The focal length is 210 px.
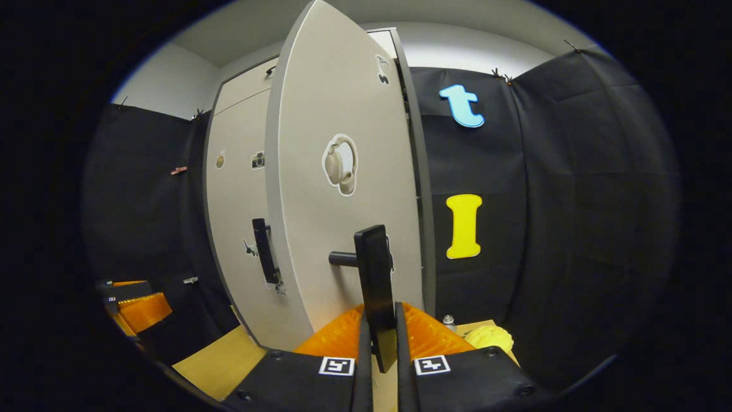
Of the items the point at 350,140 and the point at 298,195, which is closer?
the point at 298,195

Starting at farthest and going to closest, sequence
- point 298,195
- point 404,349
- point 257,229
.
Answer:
point 257,229 > point 298,195 > point 404,349

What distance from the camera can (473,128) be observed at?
0.724 metres

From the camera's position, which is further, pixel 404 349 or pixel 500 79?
pixel 500 79

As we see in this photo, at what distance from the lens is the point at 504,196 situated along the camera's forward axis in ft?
2.352

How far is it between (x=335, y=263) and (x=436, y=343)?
0.079 meters

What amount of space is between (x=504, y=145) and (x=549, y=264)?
2.023 ft

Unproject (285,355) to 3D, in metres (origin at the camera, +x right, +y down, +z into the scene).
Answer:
(-0.038, 0.074, 0.061)

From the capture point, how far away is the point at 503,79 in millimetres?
684

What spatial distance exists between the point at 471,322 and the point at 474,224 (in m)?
0.578

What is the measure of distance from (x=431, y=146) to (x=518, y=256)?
68.5 cm

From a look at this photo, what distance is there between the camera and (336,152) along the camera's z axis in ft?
0.447

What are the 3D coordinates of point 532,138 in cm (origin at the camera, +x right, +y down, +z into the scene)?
(72.3, -34.9, 63.3)

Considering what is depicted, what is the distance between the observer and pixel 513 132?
691 millimetres

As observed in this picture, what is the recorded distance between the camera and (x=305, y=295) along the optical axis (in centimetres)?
10.1

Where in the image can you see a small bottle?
(448,322)

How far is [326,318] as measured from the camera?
0.362 ft

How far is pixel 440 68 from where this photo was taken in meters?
0.758
